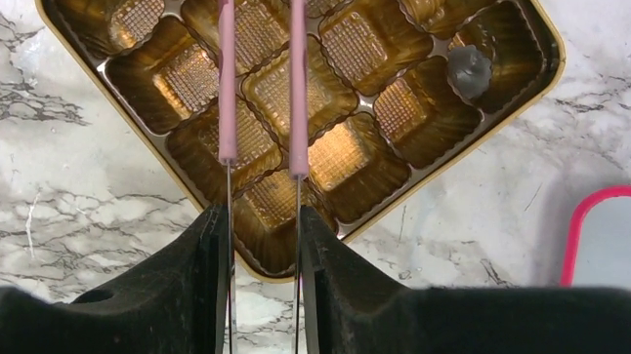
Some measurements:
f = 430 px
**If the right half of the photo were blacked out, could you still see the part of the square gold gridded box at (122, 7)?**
yes

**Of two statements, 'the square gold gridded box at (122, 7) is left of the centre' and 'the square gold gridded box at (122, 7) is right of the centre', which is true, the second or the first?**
the first

